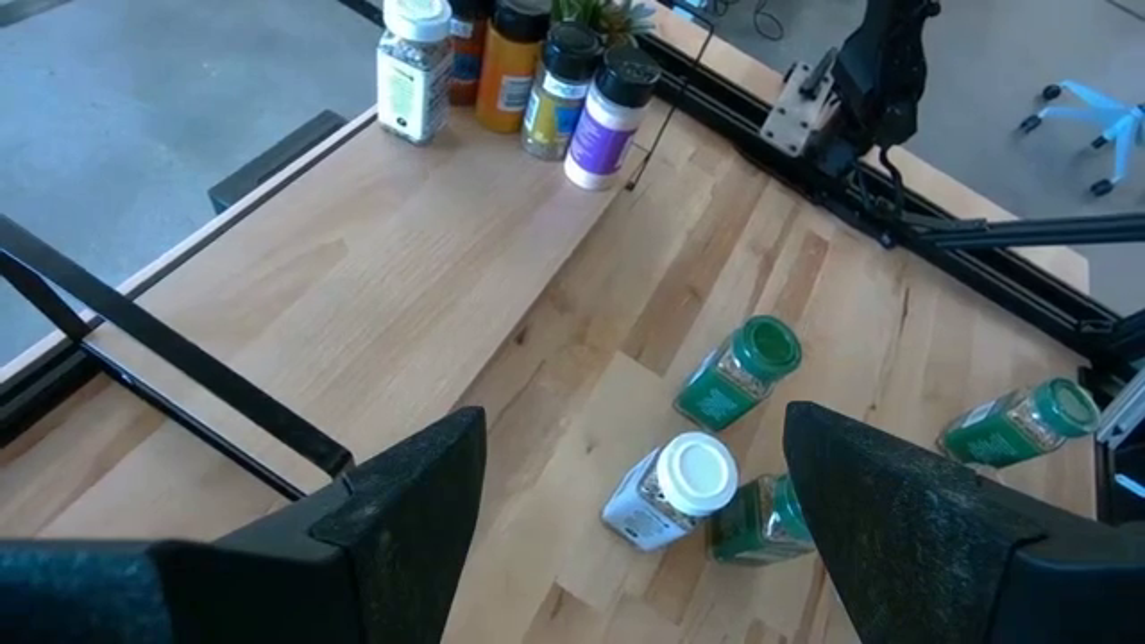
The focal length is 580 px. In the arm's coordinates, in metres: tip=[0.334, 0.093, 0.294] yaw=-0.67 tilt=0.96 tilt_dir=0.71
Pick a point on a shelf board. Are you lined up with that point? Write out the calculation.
Shelf board: pixel (360, 269)
Spot straight below the gripper: (468, 622)
Error right in the image ≈ -0.101 m
Error up in the image ≈ 0.211 m
Image right, in the arm's axes = (cos(yaw), sin(yaw)) = (cos(-0.67), sin(-0.67)) = (0.784, -0.621)
Image up, in the arm's axes = (-sin(yaw), cos(yaw)) = (0.621, 0.784)
Move = error right × image right + error up × image up = -0.101 × (0.784, -0.621) + 0.211 × (0.621, 0.784) = (0.052, 0.228) m
New position = tip + move = (0.334, 0.093) + (0.052, 0.228) = (0.386, 0.321) m
Length of the move = √(0.052² + 0.228²) = 0.234 m
Lined up (within 0.02 m)? 0.234 ≥ 0.02, so no
